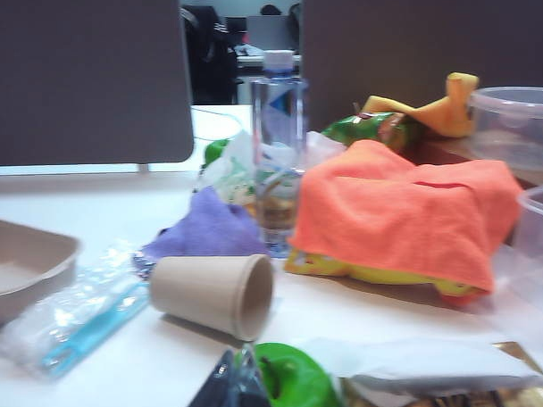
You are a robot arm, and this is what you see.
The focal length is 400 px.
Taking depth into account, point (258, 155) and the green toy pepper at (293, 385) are 26.0 centimeters apart.
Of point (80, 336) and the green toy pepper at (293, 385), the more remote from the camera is point (80, 336).
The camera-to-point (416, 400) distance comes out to 21.9 centimeters.
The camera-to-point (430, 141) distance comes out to 59.1 centimeters.
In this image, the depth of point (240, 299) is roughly 31.2 centimeters.
